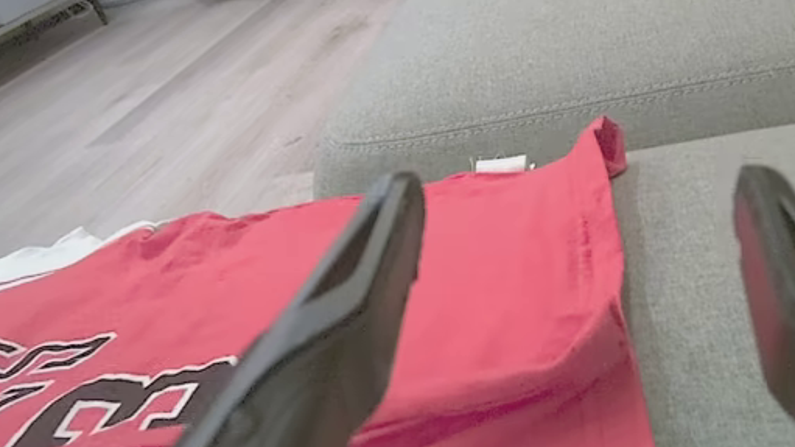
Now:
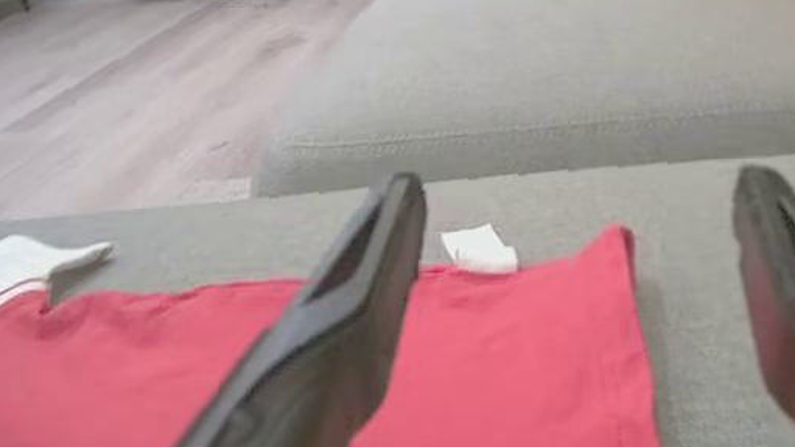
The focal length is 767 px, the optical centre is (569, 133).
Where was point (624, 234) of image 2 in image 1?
hidden
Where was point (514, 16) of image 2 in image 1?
out of view
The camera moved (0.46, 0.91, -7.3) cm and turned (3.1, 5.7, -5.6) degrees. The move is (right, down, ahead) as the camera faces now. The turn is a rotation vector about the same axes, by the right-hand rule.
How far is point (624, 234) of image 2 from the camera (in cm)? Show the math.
Same point in image 1: hidden, so can't triangulate
Depth ≈ 31.5 cm
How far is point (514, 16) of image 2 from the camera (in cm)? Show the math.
Same point in image 1: out of view, so can't triangulate
Depth ≈ 76.1 cm
